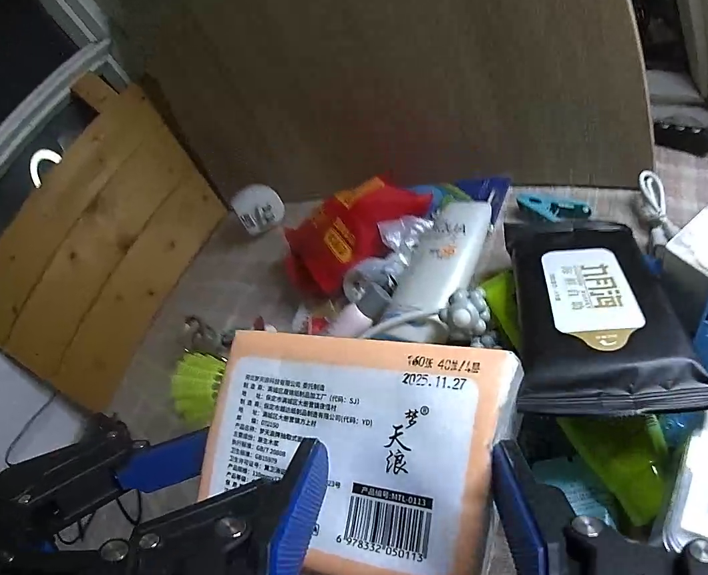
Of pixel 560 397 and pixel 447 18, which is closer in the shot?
pixel 560 397

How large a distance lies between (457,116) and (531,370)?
0.704 ft

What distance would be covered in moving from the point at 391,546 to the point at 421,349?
0.06 m

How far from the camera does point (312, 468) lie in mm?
101

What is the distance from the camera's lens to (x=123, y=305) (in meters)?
0.51

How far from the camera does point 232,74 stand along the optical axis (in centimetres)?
39.7

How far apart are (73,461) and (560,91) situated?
33.9cm

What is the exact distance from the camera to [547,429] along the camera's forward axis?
0.17 metres

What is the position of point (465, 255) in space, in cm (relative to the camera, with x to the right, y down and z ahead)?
(6.6, -2.0, 23.9)

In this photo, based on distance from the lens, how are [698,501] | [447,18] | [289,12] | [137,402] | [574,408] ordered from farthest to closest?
[137,402], [289,12], [447,18], [574,408], [698,501]

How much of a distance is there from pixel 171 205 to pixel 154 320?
0.17m

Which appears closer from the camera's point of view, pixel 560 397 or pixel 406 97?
pixel 560 397

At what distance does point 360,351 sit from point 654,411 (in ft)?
0.35

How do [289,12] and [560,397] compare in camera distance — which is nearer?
[560,397]

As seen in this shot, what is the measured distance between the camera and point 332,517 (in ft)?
0.37

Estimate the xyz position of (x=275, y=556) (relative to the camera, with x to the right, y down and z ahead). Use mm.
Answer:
(-17, 51, 66)

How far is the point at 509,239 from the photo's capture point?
8.73 inches

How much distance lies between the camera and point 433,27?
246 mm

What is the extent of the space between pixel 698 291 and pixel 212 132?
0.53 meters

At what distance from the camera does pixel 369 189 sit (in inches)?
12.45

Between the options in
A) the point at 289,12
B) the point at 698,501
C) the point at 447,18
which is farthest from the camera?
the point at 289,12

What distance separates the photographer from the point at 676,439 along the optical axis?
0.384 feet

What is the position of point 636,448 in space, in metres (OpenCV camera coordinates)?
(0.110, 0.061, 0.124)
